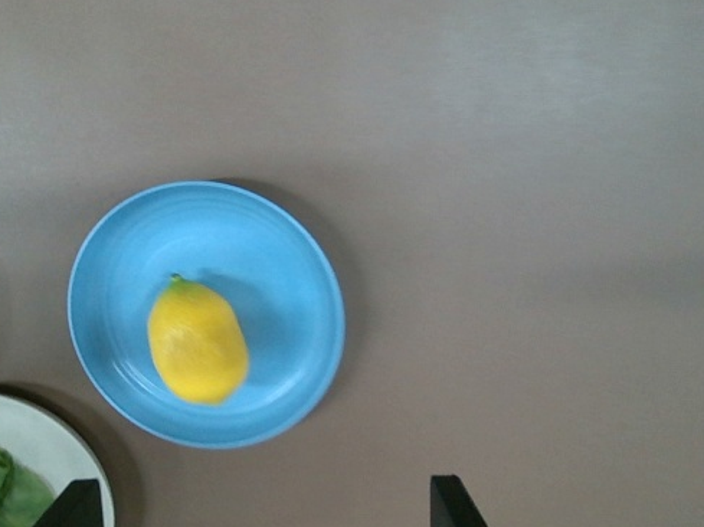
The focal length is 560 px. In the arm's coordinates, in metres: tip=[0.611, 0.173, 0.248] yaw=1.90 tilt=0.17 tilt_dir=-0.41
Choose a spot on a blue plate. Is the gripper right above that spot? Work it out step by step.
Blue plate: pixel (219, 235)
Going straight down, the gripper lands at: (323, 287)
Error right in the image ≈ -0.075 m
Error up in the image ≈ 0.034 m
Image right, in the arm's axes = (cos(yaw), sin(yaw)) = (cos(1.90), sin(1.90)) = (-0.323, 0.946)
Image up, in the arm's axes = (-sin(yaw), cos(yaw)) = (-0.946, -0.323)
Move = error right × image right + error up × image up = -0.075 × (-0.323, 0.946) + 0.034 × (-0.946, -0.323) = (-0.008, -0.082) m
Goal = tip + move = (0.611, 0.173) + (-0.008, -0.082) = (0.603, 0.091) m
Distance to move = √((-0.008)² + (-0.082)²) = 0.082 m
Lined up (within 0.02 m)? 0.082 ≥ 0.02, so no
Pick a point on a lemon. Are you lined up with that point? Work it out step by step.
Lemon: pixel (200, 354)
Going straight down, the gripper lands at: (323, 287)
Error right in the image ≈ -0.076 m
Error up in the image ≈ -0.034 m
Image right, in the arm's axes = (cos(yaw), sin(yaw)) = (cos(1.90), sin(1.90)) = (-0.323, 0.946)
Image up, in the arm's axes = (-sin(yaw), cos(yaw)) = (-0.946, -0.323)
Move = error right × image right + error up × image up = -0.076 × (-0.323, 0.946) + (-0.034) × (-0.946, -0.323) = (0.057, -0.061) m
Goal = tip + move = (0.611, 0.173) + (0.057, -0.061) = (0.668, 0.112) m
Distance to move = √(0.057² + (-0.061)²) = 0.083 m
Lined up (within 0.02 m)? 0.083 ≥ 0.02, so no
